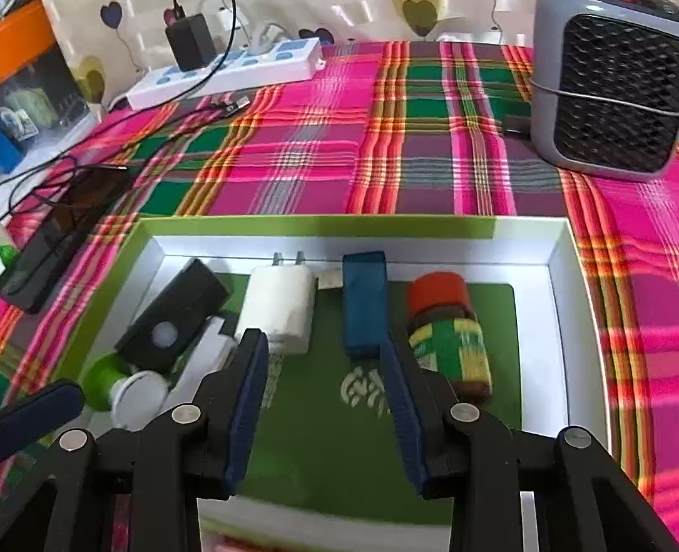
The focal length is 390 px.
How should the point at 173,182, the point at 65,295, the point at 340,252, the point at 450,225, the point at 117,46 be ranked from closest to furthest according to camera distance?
1. the point at 450,225
2. the point at 340,252
3. the point at 65,295
4. the point at 173,182
5. the point at 117,46

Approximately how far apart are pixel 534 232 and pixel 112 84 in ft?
1.855

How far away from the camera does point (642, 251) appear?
0.582 ft

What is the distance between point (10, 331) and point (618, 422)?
391mm

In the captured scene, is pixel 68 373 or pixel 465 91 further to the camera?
pixel 465 91

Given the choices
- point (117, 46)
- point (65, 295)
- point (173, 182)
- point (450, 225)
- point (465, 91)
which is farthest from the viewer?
point (117, 46)

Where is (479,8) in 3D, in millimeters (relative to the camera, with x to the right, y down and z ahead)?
(170, -307, 350)

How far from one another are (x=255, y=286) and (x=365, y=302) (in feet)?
0.179

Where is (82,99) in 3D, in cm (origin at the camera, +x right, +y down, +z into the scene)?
(-37.6, -25.1, 42.7)

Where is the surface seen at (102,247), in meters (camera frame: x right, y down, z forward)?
(-0.182, -0.018, 0.256)

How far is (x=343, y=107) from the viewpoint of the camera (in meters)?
0.321

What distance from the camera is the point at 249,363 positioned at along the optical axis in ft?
0.325

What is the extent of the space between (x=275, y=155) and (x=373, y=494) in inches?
9.39

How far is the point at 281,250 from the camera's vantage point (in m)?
0.208

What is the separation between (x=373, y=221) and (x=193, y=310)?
100 mm

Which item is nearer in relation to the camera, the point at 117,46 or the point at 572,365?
the point at 572,365

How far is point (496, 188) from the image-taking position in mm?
230

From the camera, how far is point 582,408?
0.127 m

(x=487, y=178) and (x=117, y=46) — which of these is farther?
(x=117, y=46)

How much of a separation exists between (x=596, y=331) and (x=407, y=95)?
0.892ft

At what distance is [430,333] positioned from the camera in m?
0.146

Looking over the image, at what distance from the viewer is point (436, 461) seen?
7.2cm

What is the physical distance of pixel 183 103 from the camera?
396 millimetres
